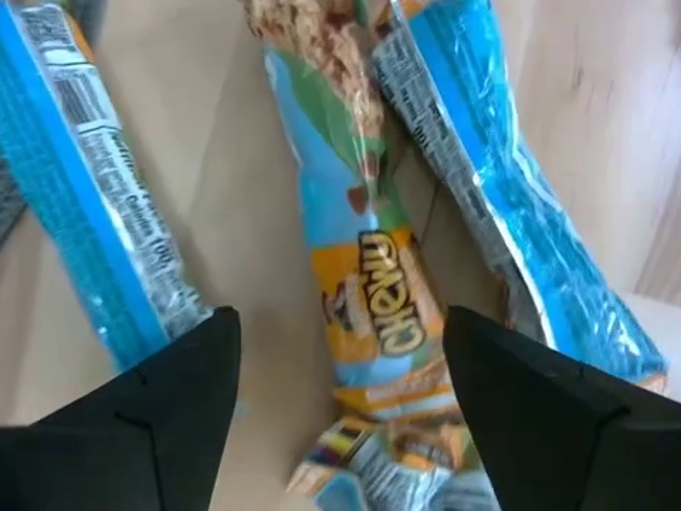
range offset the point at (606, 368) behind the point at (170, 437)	0.05 metres
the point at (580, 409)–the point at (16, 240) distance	0.14 metres
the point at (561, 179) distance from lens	0.15 metres
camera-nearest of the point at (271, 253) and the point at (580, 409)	the point at (580, 409)
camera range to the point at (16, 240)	0.12 metres
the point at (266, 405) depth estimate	0.13 metres
